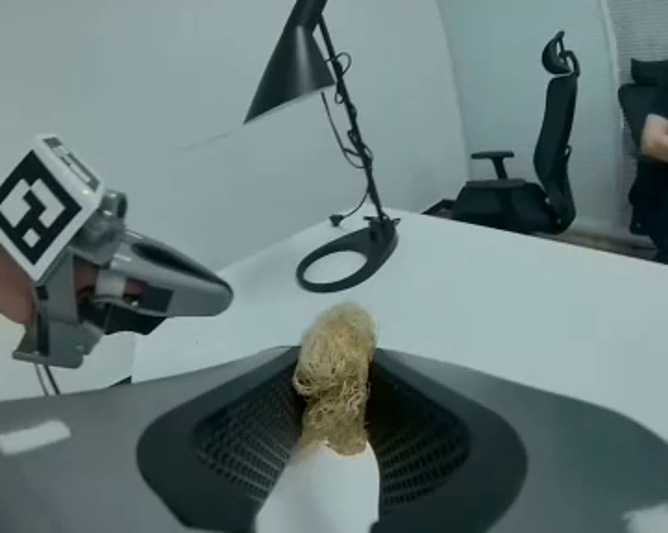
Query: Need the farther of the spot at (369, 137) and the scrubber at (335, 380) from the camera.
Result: spot at (369, 137)
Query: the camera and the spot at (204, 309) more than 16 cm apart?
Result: yes
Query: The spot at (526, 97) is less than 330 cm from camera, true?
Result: yes
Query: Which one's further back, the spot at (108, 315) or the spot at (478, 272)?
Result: spot at (478, 272)
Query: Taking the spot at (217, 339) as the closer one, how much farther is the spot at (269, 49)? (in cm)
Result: 81.2
